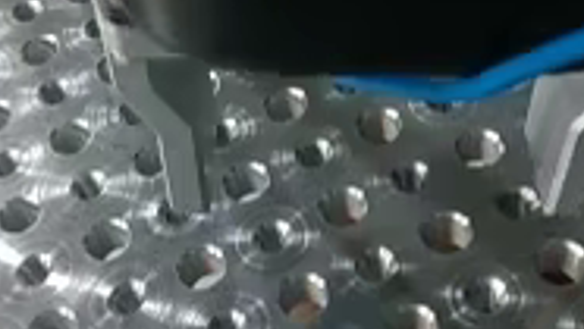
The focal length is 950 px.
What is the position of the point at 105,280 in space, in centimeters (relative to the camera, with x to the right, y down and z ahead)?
(-3.4, 2.1, 17.6)

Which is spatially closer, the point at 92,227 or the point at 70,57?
the point at 92,227

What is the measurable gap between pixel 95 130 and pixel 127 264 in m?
0.03

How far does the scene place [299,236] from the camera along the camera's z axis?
0.573 feet

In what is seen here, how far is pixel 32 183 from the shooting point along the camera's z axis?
0.19m

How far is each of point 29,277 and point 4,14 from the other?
0.07 metres

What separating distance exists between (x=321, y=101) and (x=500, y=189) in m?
0.04

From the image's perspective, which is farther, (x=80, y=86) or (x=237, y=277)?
(x=80, y=86)

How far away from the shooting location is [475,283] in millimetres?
164

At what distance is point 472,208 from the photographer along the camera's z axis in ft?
0.56

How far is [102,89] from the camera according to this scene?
0.20 metres

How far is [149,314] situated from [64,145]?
0.05 m

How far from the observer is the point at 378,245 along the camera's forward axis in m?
0.17

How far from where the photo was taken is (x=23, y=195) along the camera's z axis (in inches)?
7.49

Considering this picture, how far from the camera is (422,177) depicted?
0.18 metres

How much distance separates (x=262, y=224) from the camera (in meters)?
0.18

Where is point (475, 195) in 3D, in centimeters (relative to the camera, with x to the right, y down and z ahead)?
(3.4, 0.6, 17.4)

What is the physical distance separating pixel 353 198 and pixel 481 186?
0.02m

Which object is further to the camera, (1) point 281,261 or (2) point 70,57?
(2) point 70,57

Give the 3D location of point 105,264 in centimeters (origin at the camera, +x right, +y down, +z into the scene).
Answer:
(-3.5, 1.9, 17.8)

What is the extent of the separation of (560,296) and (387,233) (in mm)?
32
